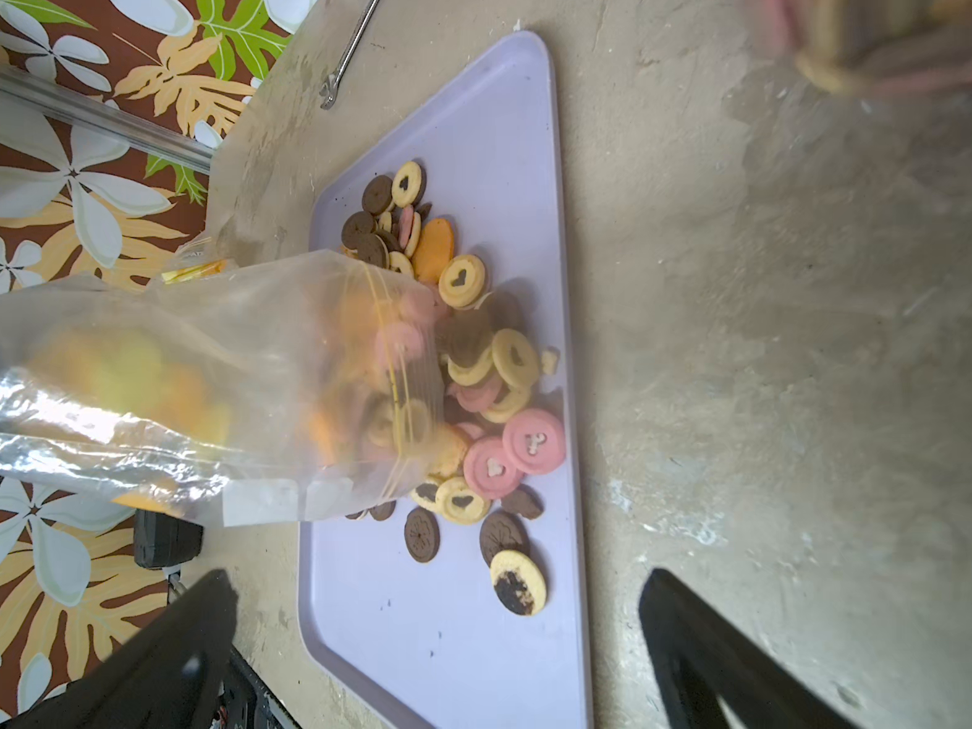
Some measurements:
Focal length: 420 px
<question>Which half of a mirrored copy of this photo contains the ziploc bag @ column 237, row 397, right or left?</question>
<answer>Right</answer>
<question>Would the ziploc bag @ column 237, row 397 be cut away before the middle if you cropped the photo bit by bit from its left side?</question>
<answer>Yes</answer>
